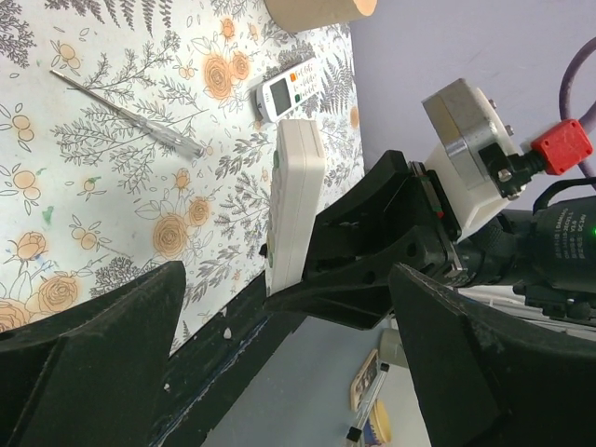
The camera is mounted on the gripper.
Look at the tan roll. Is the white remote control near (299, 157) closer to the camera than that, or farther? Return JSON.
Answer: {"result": "closer"}
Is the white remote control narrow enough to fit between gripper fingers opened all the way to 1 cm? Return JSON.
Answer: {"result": false}
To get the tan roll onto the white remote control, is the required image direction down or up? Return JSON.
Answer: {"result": "down"}
